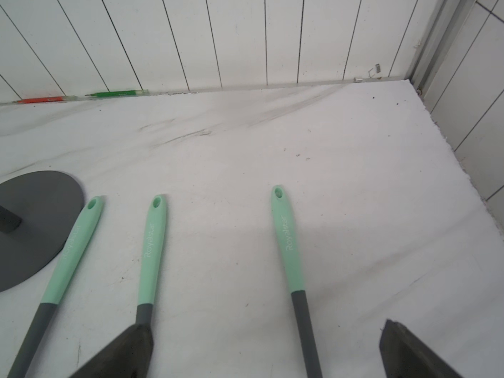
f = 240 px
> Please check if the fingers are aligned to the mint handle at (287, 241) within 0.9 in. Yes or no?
no
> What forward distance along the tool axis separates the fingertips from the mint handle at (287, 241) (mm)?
The mint handle at (287, 241): 124 mm.
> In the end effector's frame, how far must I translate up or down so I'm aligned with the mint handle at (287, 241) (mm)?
It's 47 mm down in the gripper's frame.
